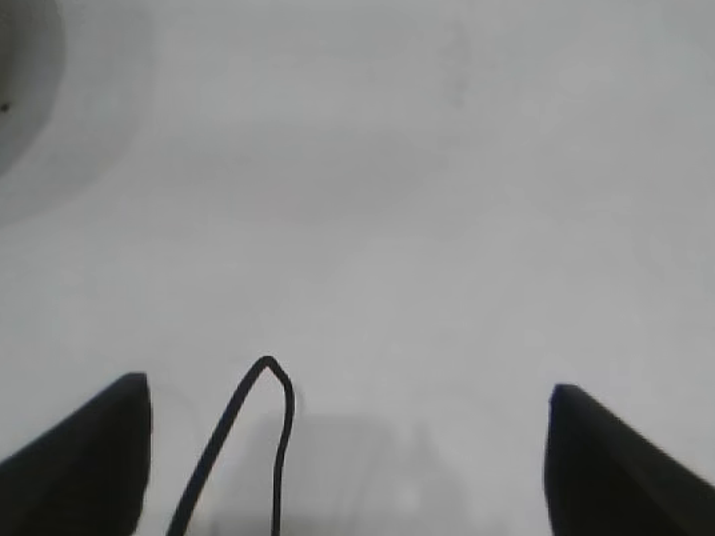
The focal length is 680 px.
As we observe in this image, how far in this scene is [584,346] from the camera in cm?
38.2

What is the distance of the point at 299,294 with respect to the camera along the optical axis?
0.385 metres

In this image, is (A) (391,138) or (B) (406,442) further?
(A) (391,138)

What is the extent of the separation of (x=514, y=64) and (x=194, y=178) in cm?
21.3

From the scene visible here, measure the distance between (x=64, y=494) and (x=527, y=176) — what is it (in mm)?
364

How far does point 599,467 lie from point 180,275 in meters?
0.315

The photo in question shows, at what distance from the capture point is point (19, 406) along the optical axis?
36.1 cm

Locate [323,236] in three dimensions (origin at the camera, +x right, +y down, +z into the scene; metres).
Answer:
(-0.020, -0.018, 0.395)

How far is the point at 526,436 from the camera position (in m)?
0.365

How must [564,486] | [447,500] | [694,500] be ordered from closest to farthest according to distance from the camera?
[694,500], [564,486], [447,500]

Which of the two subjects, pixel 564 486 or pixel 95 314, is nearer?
pixel 564 486

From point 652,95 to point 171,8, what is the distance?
1.019ft

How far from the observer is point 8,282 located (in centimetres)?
38.1

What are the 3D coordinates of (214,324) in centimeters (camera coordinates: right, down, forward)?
(-7.9, 3.1, 37.8)

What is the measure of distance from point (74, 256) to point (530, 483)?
277 mm

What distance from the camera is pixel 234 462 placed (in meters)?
0.358

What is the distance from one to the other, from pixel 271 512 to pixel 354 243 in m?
0.151

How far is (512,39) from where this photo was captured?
1.439 feet

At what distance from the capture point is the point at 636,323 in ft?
1.270

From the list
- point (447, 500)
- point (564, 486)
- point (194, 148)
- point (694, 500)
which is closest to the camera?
point (694, 500)

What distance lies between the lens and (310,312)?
38.2 centimetres

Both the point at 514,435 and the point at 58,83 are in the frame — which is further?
the point at 58,83

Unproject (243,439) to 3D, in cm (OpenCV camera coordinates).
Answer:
(-6.0, 9.0, 36.1)
